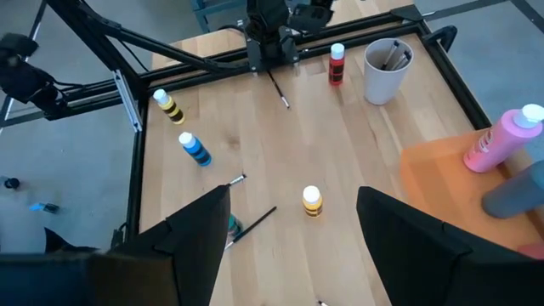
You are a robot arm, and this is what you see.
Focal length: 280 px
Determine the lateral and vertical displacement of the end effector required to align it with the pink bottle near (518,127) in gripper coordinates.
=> 34.5 centimetres to the right, 5.0 centimetres down
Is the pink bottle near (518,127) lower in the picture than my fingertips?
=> no
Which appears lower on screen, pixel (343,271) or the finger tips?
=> pixel (343,271)
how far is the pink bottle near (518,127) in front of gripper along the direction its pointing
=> 28.4 centimetres
